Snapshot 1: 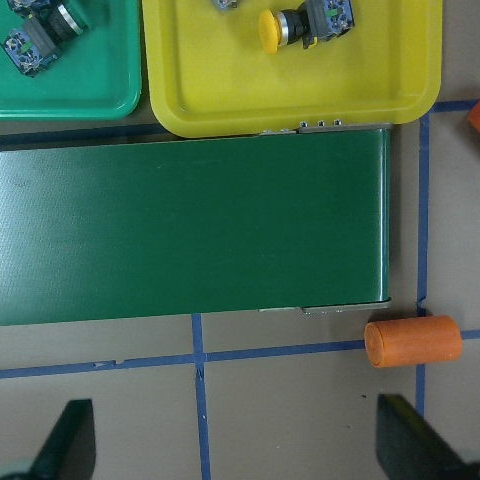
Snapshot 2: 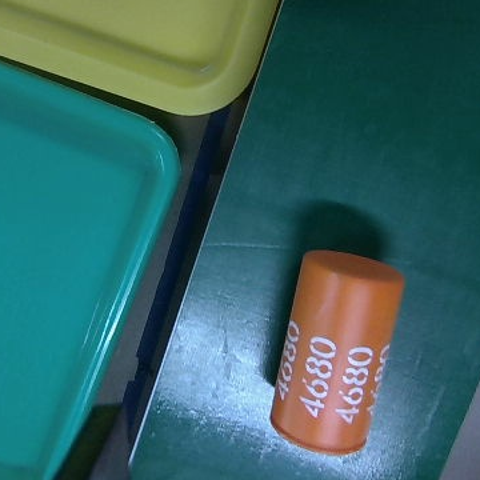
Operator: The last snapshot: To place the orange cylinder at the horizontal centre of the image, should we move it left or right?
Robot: left
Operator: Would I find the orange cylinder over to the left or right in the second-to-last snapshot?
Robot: right
